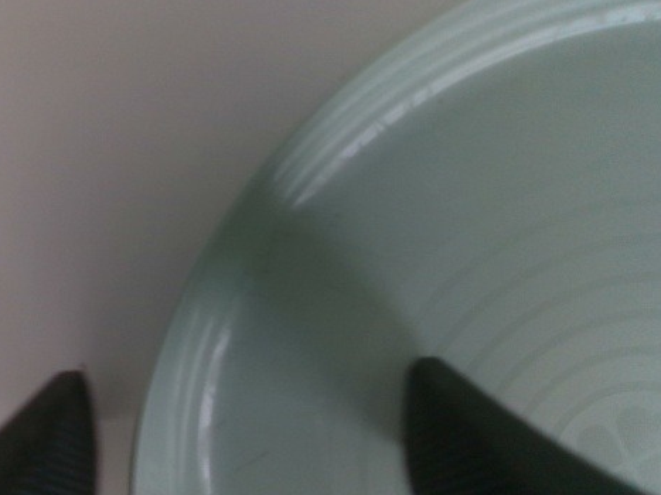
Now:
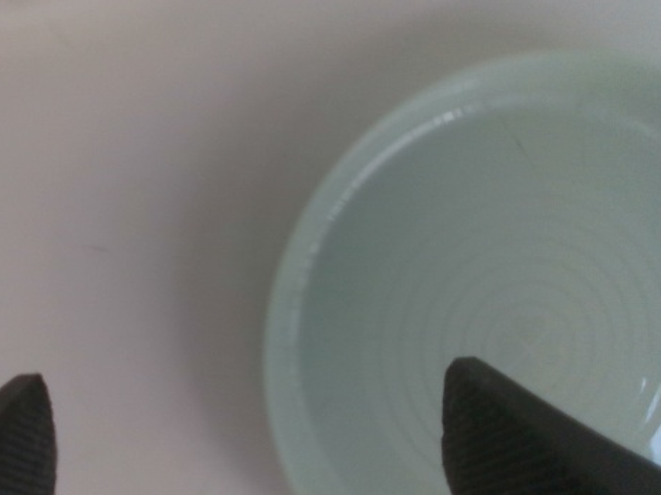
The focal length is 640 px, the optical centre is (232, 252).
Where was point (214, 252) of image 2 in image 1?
out of view
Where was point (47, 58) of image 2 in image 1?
out of view
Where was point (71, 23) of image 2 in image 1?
out of view
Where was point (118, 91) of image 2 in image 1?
out of view
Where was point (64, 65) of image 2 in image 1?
out of view
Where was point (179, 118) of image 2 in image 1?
out of view
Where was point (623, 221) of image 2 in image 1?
out of view
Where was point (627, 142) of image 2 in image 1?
out of view
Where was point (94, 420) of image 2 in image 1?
out of view
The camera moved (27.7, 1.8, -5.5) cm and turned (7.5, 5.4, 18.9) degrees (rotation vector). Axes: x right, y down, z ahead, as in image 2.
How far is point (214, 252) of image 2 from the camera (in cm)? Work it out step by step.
Match in image 1: out of view, so can't triangulate
Estimated depth ≈ 19.7 cm
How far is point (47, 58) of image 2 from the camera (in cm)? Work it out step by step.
Match in image 1: out of view, so can't triangulate
Estimated depth ≈ 18.9 cm
